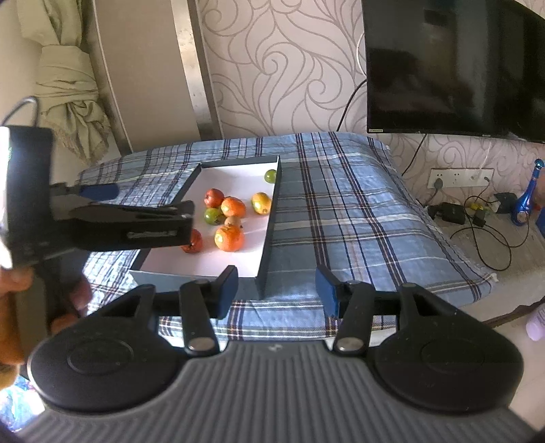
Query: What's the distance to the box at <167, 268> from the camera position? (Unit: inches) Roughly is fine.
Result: About 13 in
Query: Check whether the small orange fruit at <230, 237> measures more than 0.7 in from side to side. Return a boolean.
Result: True
